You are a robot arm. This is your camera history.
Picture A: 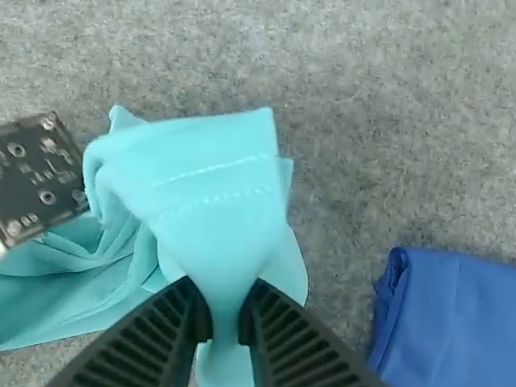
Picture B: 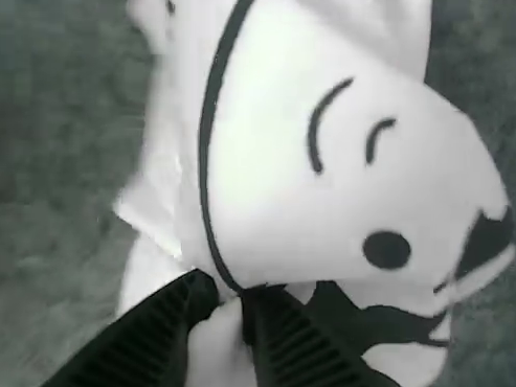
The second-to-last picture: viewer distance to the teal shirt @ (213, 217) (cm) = 12.4
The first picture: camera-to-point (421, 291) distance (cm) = 27.1
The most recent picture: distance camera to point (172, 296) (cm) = 11.3
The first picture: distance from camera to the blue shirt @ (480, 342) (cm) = 29.4
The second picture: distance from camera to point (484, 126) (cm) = 17.7
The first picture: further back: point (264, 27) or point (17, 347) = point (264, 27)
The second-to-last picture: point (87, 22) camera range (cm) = 29.5
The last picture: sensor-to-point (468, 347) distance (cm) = 19.9
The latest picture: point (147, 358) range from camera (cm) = 9.3
